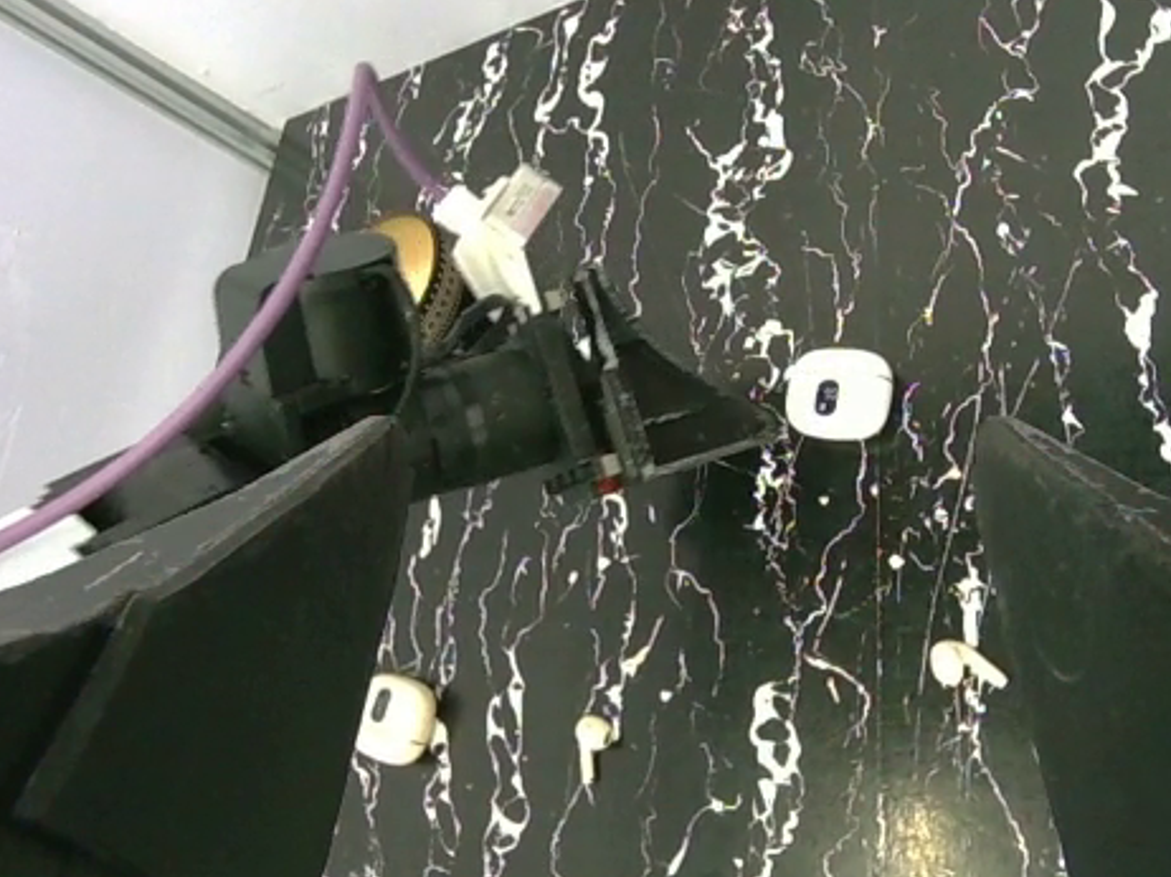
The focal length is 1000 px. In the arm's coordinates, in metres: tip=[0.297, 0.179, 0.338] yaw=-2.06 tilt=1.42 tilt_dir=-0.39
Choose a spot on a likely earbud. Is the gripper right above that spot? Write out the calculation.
Likely earbud: pixel (596, 733)
Spot straight below the gripper: (1145, 707)
Offset right in the image ~ -0.259 m
Offset up in the image ~ 0.007 m (measured in the arm's xy plane; from this camera angle, the point appears below the landing spot)
Image right, in the arm's axes = (cos(yaw), sin(yaw)) = (cos(-2.06), sin(-2.06)) = (-0.470, -0.883)
Image up, in the arm's axes = (-sin(yaw), cos(yaw)) = (0.883, -0.470)
Move = offset right * image right + offset up * image up = -0.259 * (-0.470, -0.883) + 0.007 * (0.883, -0.470) = (0.128, 0.225) m
New position = tip + move = (0.297, 0.179) + (0.128, 0.225) = (0.425, 0.404) m
Distance to move = sqrt(0.128**2 + 0.225**2) = 0.259 m
Lined up (within 0.02 m)? 0.259 >= 0.02, so no
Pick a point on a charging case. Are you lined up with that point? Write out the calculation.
Charging case: pixel (840, 389)
Spot straight below the gripper: (1145, 707)
Offset right in the image ~ -0.104 m
Offset up in the image ~ 0.152 m
Image right, in the arm's axes = (cos(yaw), sin(yaw)) = (cos(-2.06), sin(-2.06)) = (-0.470, -0.883)
Image up, in the arm's axes = (-sin(yaw), cos(yaw)) = (0.883, -0.470)
Move = offset right * image right + offset up * image up = -0.104 * (-0.470, -0.883) + 0.152 * (0.883, -0.470) = (0.183, 0.020) m
New position = tip + move = (0.297, 0.179) + (0.183, 0.020) = (0.480, 0.199) m
Distance to move = sqrt(0.183**2 + 0.020**2) = 0.184 m
Lined up (within 0.02 m)? 0.184 >= 0.02, so no
